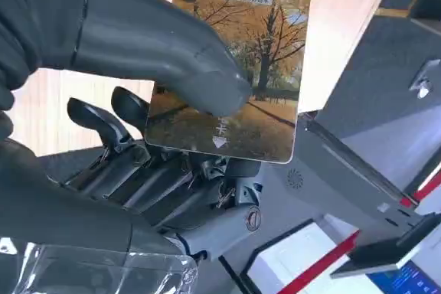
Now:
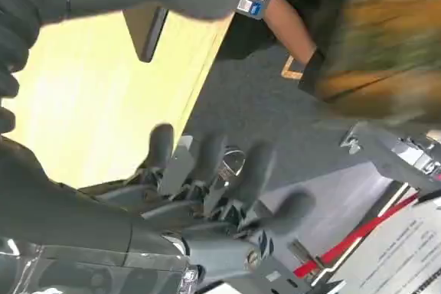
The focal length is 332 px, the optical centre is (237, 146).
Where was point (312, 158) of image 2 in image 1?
[381, 103]
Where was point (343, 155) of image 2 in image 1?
[410, 100]
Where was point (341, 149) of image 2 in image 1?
[409, 93]
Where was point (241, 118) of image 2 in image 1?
hidden
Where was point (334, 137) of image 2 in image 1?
[404, 80]
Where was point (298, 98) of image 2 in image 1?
[374, 36]
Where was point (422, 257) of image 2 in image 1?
out of view
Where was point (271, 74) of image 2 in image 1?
hidden
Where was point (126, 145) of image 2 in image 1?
[323, 43]
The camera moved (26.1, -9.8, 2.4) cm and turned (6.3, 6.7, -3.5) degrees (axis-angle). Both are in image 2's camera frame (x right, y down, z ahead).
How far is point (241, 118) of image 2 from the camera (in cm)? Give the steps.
In image 1: hidden, so can't triangulate
Depth ≈ 207.1 cm
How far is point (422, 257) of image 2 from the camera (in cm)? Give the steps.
In image 1: out of view, so can't triangulate
Depth ≈ 625.3 cm
